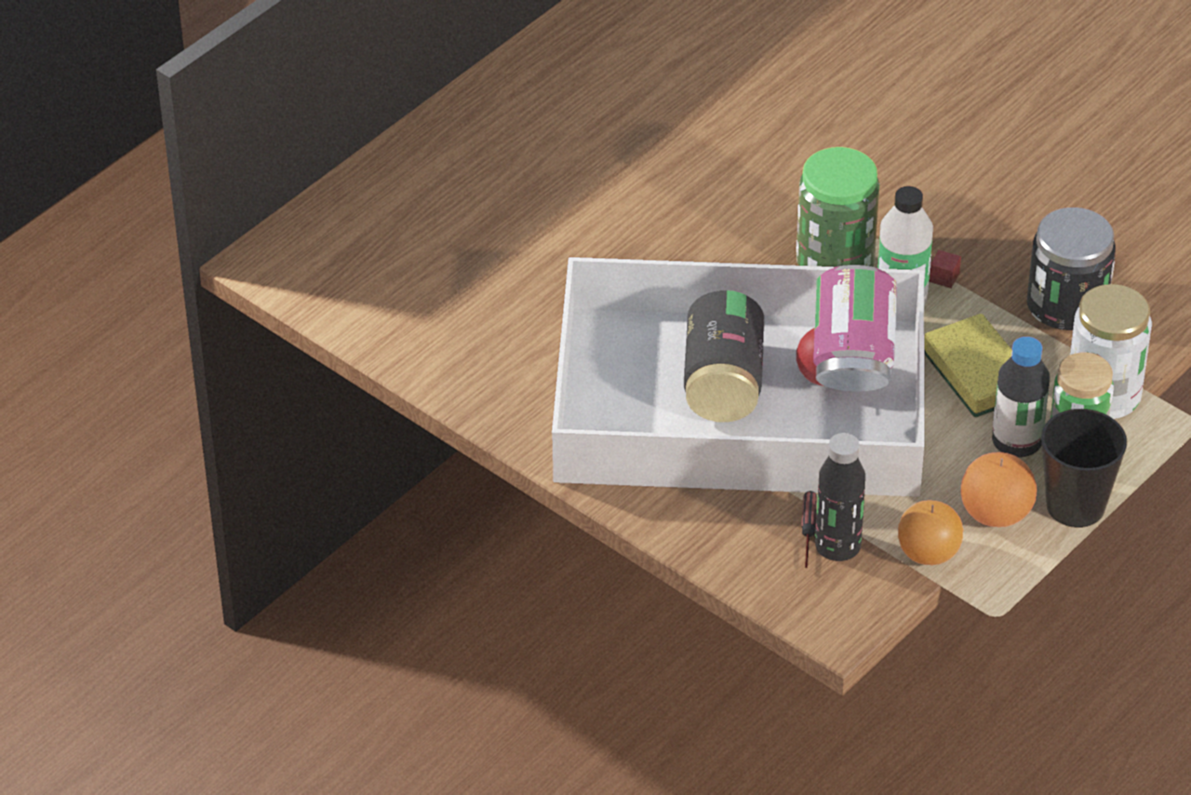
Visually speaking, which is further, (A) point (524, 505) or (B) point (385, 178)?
(A) point (524, 505)

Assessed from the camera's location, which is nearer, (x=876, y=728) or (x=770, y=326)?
(x=770, y=326)

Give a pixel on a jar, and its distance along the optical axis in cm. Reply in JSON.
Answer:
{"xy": [854, 328], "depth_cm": 376.3}

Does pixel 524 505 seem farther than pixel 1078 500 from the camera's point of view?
Yes

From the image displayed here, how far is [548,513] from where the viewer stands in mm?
4587

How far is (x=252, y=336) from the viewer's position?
13.689ft

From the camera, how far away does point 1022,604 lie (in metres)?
4.475

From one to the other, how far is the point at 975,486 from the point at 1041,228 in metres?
0.344

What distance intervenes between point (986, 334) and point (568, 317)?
1.472ft

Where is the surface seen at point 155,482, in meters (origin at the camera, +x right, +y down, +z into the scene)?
(-0.557, 0.108, 4.629)

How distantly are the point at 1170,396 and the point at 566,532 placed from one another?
815mm

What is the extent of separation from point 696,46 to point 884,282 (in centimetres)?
60.3

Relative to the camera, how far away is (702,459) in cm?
375.7

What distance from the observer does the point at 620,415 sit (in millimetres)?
3858

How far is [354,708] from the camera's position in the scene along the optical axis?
4.368m

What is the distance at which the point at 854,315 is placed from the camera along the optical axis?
3.767 metres

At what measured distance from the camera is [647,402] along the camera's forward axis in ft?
12.699

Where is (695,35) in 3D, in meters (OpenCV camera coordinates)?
(0.118, -0.425, 4.296)
